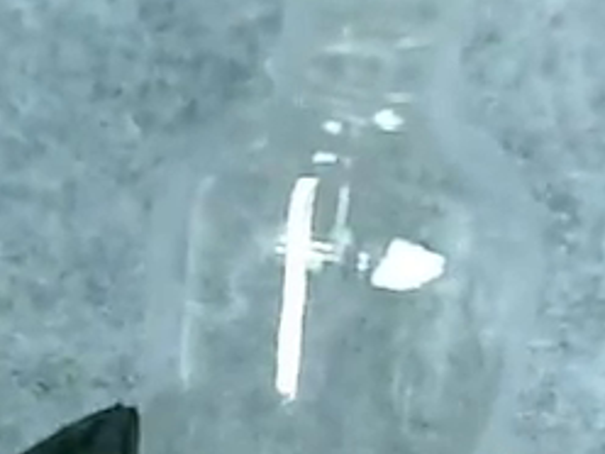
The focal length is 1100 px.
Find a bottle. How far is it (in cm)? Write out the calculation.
Pixel: (347, 237)
Opposite edges: (144, 375), (509, 400)
Span in the image = √((509 − 144)² + (400 − 375)²) = 366 px
Physical span ≈ 4.9 cm
Depth = focal length × physical span ÷ span in the image = 1100 × 4.9 ÷ 366 = 14.7 cm
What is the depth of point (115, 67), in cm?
13.0
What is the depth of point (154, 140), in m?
0.134
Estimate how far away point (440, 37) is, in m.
0.127
